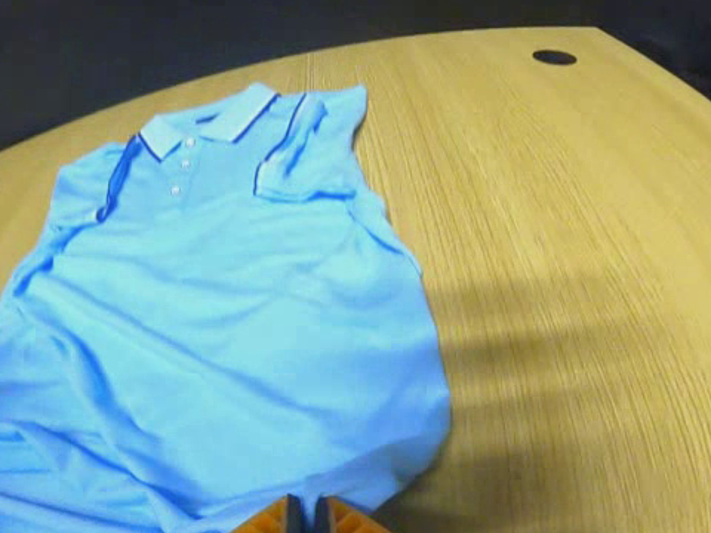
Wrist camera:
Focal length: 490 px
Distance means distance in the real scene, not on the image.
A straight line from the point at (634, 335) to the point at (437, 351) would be 4 inches long.
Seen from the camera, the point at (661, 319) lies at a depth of 9 inches.
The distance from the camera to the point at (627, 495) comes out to 6 inches.
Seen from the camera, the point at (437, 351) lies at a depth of 9 inches.
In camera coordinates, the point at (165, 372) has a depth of 10 inches.
